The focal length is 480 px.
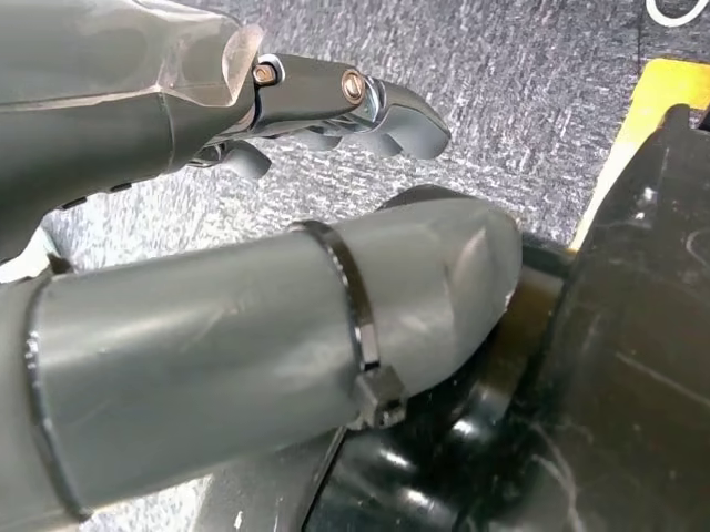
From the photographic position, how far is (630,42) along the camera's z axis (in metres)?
0.523

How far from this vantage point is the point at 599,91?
21.13 inches

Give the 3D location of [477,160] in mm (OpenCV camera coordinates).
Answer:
(147, -128, 593)

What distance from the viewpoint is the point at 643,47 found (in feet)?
1.701

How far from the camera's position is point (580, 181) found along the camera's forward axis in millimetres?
548

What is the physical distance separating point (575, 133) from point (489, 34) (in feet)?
0.514

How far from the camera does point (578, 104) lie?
1.791 ft

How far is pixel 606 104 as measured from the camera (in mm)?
535

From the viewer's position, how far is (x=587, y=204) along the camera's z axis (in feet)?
1.792

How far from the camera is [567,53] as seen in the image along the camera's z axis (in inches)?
21.55

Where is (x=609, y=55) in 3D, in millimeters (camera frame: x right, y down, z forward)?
(272, -226, 531)

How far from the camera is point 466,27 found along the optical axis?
1.937 ft

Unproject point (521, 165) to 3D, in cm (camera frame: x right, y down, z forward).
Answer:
(19.3, -11.7, 57.2)

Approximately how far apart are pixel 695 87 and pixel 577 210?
158 millimetres

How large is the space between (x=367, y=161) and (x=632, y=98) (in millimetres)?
307

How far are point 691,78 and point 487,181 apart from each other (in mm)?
217
